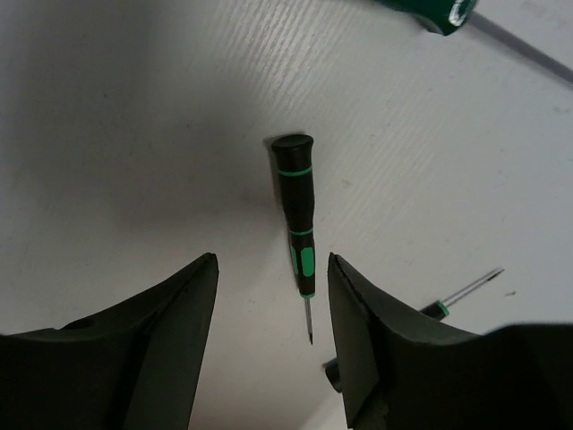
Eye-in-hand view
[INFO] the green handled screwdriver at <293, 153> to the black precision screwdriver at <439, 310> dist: 16.8cm.
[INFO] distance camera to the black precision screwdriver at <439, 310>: 24.7cm.
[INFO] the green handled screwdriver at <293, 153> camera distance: 15.5cm.
